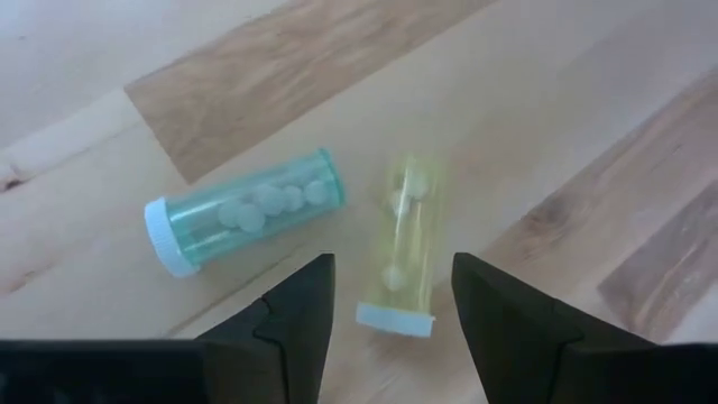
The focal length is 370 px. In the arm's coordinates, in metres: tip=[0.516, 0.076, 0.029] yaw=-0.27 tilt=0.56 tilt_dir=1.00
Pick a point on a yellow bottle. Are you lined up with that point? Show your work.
Yellow bottle: pixel (406, 244)
Where the gripper would land: (370, 265)
Error right in the image ≈ 0.015 m
Error up in the image ≈ 0.009 m
Image right, in the arm's axes = (cos(yaw), sin(yaw)) = (cos(-0.27), sin(-0.27)) = (0.964, -0.267)
Image up, in the arm's axes = (-sin(yaw), cos(yaw)) = (0.267, 0.964)
Move = error right · image right + error up · image up = 0.015 · (0.964, -0.267) + 0.009 · (0.267, 0.964) = (0.017, 0.005) m
Target = tip + move = (0.516, 0.076) + (0.017, 0.005) = (0.533, 0.081) m
Length of the move = √(0.017² + 0.005²) = 0.018 m
Lined up (within 0.02 m)? 0.018 < 0.02, so yes
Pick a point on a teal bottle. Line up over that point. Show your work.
Teal bottle: pixel (244, 211)
Where the gripper would land: (370, 265)
Error right in the image ≈ -0.047 m
Error up in the image ≈ 0.018 m
Image right, in the arm's axes = (cos(yaw), sin(yaw)) = (cos(-0.27), sin(-0.27)) = (0.964, -0.267)
Image up, in the arm's axes = (-sin(yaw), cos(yaw)) = (0.267, 0.964)
Move = error right · image right + error up · image up = -0.047 · (0.964, -0.267) + 0.018 · (0.267, 0.964) = (-0.041, 0.030) m
Target = tip + move = (0.516, 0.076) + (-0.041, 0.030) = (0.475, 0.106) m
Length of the move = √((-0.041)² + 0.030²) = 0.051 m
Lined up to begin with (within 0.02 m)? 0.051 ≥ 0.02, so no
